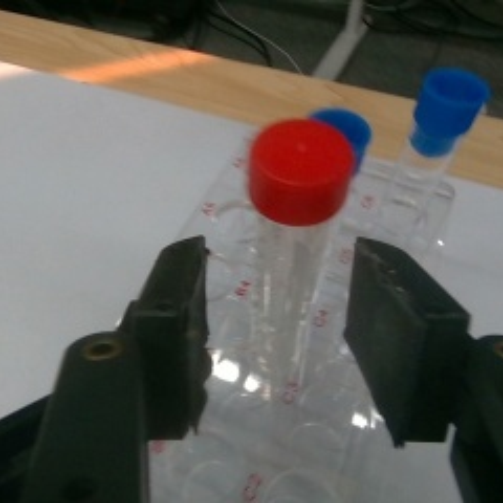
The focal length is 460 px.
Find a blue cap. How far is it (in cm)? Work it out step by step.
Position in the image: (455, 93)
Opposite edges: (419, 95), (471, 127)
Apparent span = √((471 - 419)² + (127 - 95)²) = 61 px
True span ≈ 1.6 cm
Depth = focal length × true span / apparent span = 460 × 1.6 / 61 = 12.1 cm
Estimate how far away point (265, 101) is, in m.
0.342
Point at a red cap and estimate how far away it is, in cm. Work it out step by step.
Position in the image: (300, 151)
Opposite edges: (300, 120), (300, 225)
Apparent span = 225 - 120 = 105 px
True span ≈ 2.1 cm
Depth = focal length × true span / apparent span = 460 × 2.1 / 105 = 9.2 cm
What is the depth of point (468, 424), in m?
0.070
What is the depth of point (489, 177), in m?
0.288
